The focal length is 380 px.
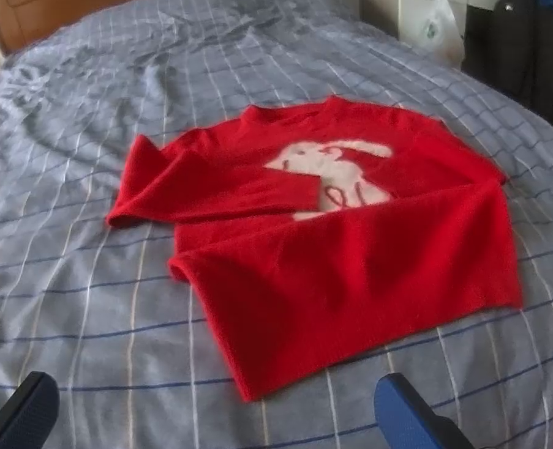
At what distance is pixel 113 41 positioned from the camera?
117.7cm

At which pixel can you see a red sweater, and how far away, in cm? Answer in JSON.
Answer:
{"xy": [341, 237], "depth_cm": 31.8}

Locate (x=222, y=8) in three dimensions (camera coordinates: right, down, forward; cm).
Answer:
(-16.9, -82.7, 126.0)

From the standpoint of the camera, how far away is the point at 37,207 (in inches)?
16.39

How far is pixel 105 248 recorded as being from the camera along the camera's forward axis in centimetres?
34.5

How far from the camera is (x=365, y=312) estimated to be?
11.05 inches

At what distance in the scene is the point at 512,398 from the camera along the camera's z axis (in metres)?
0.241

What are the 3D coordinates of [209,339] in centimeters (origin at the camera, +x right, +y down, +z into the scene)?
(-4.9, 8.6, 27.0)

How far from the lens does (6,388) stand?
0.744 ft

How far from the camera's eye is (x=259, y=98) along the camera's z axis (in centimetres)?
61.9

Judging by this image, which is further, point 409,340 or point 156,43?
point 156,43

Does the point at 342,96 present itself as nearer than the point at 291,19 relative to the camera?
Yes

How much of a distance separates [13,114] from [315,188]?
76.6 cm

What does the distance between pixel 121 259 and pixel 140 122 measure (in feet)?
1.059

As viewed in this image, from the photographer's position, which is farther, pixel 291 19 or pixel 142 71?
pixel 291 19

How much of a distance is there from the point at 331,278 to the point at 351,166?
189mm

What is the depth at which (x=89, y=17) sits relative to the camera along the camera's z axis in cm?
133.9

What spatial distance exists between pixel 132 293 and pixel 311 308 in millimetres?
152
